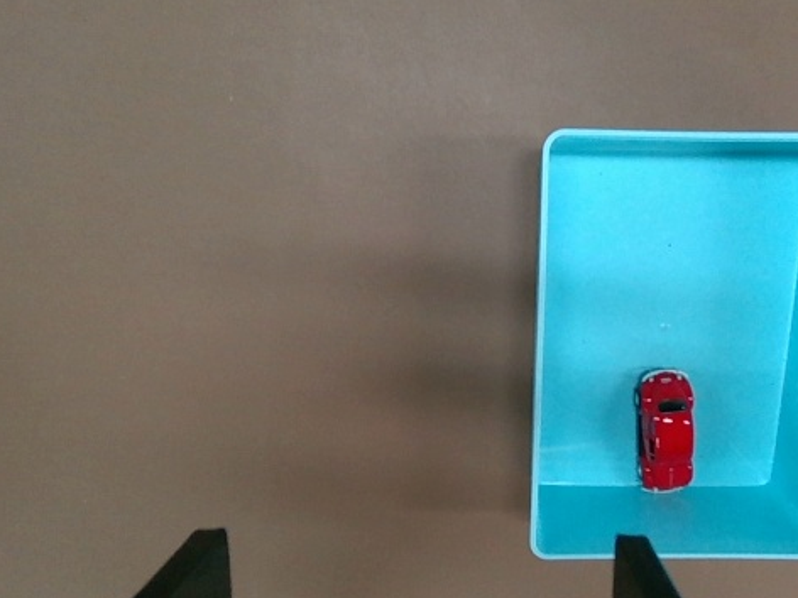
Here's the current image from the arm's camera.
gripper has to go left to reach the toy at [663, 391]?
No
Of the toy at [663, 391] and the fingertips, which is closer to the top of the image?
The toy at [663, 391]
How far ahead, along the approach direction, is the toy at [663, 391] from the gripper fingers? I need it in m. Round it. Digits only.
0.38
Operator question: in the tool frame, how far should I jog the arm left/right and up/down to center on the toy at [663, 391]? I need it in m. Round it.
0.18 to the right, 0.05 down
